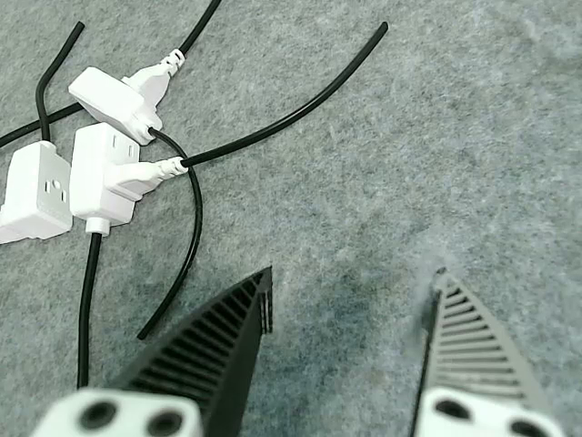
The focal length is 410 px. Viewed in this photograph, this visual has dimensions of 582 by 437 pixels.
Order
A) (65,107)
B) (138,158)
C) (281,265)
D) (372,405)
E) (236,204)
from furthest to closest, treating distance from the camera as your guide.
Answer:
(65,107)
(138,158)
(236,204)
(281,265)
(372,405)

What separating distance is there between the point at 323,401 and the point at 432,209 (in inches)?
3.30

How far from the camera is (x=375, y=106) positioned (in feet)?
0.629

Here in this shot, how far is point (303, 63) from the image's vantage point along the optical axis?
217mm

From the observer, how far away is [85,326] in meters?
0.199

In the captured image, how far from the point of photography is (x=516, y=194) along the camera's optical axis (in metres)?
0.155

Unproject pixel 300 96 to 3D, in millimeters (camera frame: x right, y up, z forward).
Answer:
(5, 63, 209)

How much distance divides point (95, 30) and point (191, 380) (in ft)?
0.995

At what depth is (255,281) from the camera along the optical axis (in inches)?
4.98

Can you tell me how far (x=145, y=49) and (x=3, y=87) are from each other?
0.135 metres

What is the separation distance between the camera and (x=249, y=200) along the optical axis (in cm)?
19.5

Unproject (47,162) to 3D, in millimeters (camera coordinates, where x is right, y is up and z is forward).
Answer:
(-135, 31, 229)

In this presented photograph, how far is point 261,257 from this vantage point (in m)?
0.181

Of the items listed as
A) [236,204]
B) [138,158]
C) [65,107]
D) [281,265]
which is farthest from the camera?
[65,107]

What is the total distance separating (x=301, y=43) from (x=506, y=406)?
20.0cm

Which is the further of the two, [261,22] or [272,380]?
[261,22]

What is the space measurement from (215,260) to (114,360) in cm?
6.4

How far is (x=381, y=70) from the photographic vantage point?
0.198 metres

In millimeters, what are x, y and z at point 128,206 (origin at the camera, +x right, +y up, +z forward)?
(-84, 7, 213)

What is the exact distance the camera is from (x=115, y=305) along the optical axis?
199 millimetres

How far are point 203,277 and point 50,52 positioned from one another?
0.242m

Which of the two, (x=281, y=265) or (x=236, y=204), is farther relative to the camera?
(x=236, y=204)

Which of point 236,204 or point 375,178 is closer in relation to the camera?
point 375,178
